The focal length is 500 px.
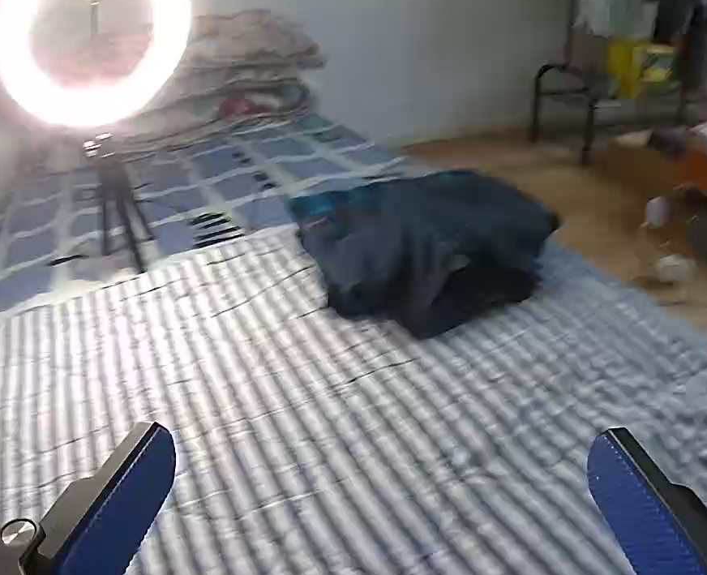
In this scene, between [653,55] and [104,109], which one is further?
[653,55]

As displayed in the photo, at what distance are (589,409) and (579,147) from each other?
1.862 meters

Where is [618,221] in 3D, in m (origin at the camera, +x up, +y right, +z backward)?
(0.208, 0.833, -1.422)

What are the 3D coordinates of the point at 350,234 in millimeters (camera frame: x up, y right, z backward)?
(64, -4, -604)

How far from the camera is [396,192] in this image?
65.9 centimetres

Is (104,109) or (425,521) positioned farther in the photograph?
(104,109)

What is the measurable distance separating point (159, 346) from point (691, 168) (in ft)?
5.768

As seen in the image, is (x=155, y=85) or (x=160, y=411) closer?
(x=160, y=411)

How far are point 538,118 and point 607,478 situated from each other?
229.3 cm

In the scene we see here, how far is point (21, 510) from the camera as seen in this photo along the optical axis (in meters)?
0.344

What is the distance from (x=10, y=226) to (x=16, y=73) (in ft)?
1.736

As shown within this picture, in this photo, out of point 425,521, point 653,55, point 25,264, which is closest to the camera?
point 425,521

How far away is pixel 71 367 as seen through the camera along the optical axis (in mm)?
510

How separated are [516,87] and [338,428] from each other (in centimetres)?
212.5

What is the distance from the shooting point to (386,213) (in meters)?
0.629

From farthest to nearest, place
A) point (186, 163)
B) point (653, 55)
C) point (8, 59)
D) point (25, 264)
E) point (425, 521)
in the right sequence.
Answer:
point (653, 55) > point (186, 163) > point (25, 264) > point (8, 59) > point (425, 521)

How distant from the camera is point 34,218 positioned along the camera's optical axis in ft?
3.021

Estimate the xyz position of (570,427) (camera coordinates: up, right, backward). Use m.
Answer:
(-0.126, 0.194, -0.409)

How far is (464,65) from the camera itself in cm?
195.1

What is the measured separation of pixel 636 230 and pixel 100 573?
5.281ft

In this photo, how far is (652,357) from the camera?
47.0cm

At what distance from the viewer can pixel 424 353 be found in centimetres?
50.2

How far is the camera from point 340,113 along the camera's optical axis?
1.837m
